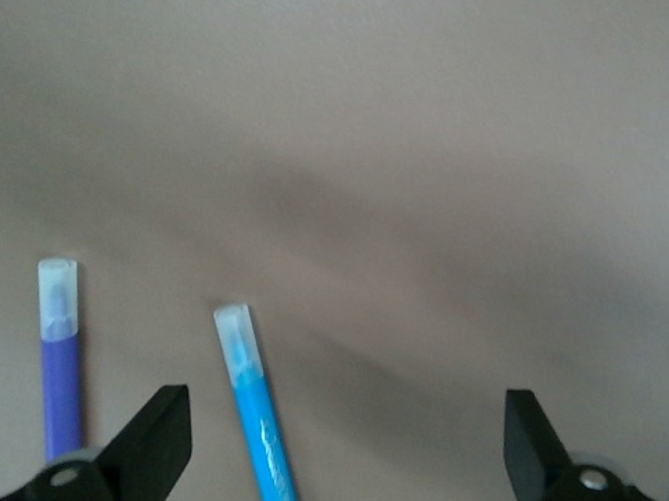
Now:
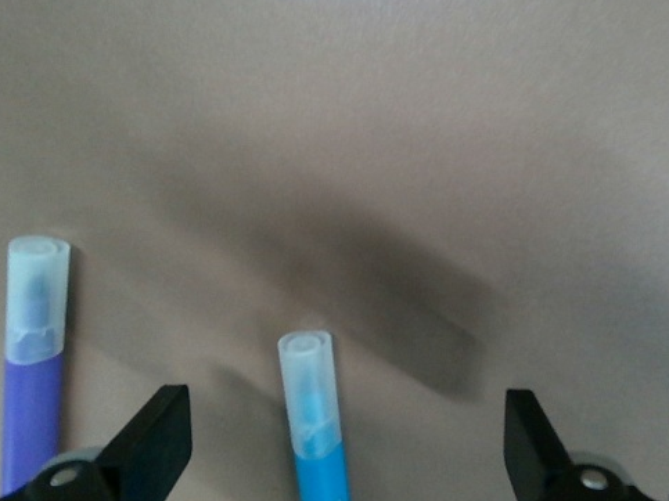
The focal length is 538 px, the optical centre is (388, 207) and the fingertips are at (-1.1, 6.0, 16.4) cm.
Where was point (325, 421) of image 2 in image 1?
[248, 362]
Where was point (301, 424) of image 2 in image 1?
[232, 365]
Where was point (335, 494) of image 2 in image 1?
[262, 412]
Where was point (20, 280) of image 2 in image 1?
[46, 286]
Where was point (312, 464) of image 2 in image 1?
[243, 392]
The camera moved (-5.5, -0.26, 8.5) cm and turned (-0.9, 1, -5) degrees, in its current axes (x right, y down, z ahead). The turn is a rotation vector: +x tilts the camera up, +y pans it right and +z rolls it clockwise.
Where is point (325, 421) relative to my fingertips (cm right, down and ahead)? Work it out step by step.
In image 1: (248, 362)
Lens distortion: small
Without the rotation = (248, 362) rotated by (0.9, -1, 5) degrees = (226, 340)
Parallax in x = 226 - 325 = -99 px
Pixels from centre = 226 - 388 = -162 px
Depth = (focal length · move right - pixels from centre · move ahead) / parallax = (538 · (-5.5) - (-162) · 8.5) / (-99) = (-2959 - (-1377)) / (-99) = -1582 / (-99) = 16.0 cm
Right of the camera = (x - centre x) · depth / focal length = (325 - 388) · 16.0 / 538 = -1.9 cm
Down from the camera = (y - centre y) · depth / focal length = (421 - 207) · 16.0 / 538 = 6.4 cm
From the fingertips = (right, down, depth) - fingertips = (-1.9, 6.4, 16.0) - (-1.1, 6.0, 16.4) = (-0.8, 0.4, -0.4) cm
Is that point where the fingertips would close? yes
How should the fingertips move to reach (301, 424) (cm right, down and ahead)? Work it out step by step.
In image 1: (232, 365)
Lens distortion: small
Without the rotation = (232, 365) rotated by (0.9, -1, 5) degrees = (210, 342)
Parallax in x = 210 - 301 = -91 px
Pixels from centre = 210 - 388 = -178 px
Depth = (focal length · move right - pixels from centre · move ahead) / parallax = (538 · (-5.5) - (-178) · 8.5) / (-91) = (-2959 - (-1513)) / (-91) = -1446 / (-91) = 15.9 cm
Right of the camera = (x - centre x) · depth / focal length = (301 - 388) · 15.9 / 538 = -2.6 cm
Down from the camera = (y - centre y) · depth / focal length = (424 - 207) · 15.9 / 538 = 6.4 cm
From the fingertips = (right, down, depth) - fingertips = (-2.6, 6.4, 15.9) - (-1.1, 6.0, 16.4) = (-1.5, 0.4, -0.5) cm
Is that point where the fingertips would close? yes
